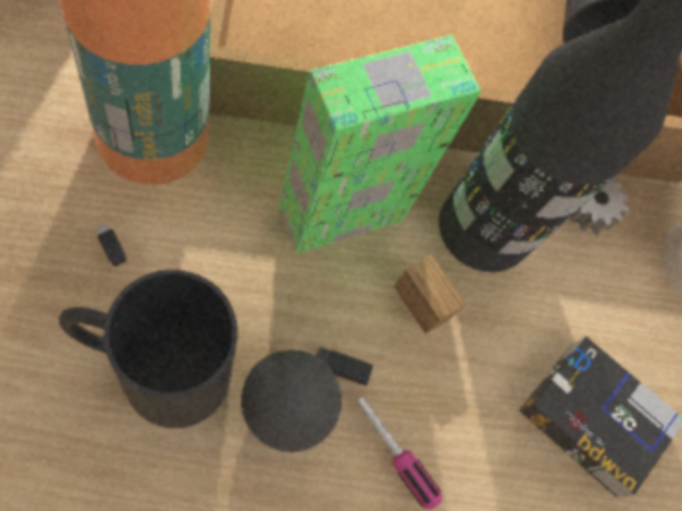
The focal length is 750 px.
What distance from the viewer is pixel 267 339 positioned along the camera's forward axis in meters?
0.54

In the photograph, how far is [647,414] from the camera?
21.45 inches

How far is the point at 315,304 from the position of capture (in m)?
0.56

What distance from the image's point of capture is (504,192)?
493mm

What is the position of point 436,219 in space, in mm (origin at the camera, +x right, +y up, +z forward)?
(74, 28, 603)

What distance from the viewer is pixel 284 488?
50.7 centimetres

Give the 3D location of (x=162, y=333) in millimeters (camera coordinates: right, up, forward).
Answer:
(-127, -55, 527)

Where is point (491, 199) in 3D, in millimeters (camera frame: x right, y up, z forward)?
(99, 37, 509)

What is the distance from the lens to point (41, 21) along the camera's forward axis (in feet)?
2.00

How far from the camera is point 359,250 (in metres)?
0.58

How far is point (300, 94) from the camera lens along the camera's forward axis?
0.57 metres

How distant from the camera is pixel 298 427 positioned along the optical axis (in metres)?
0.47
